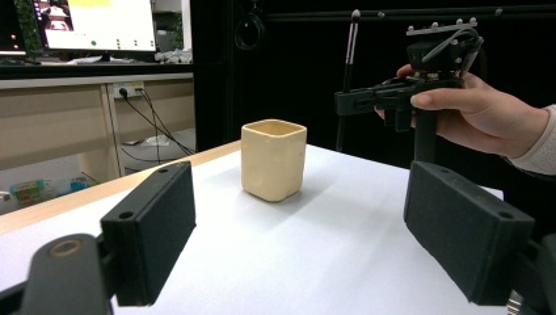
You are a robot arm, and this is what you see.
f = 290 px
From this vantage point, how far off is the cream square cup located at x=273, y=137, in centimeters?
40.1 centimeters
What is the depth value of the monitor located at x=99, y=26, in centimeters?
169.6 centimeters
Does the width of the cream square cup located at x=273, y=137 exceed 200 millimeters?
no
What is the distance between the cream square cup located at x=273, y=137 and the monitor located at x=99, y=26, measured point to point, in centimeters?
184.2 centimeters
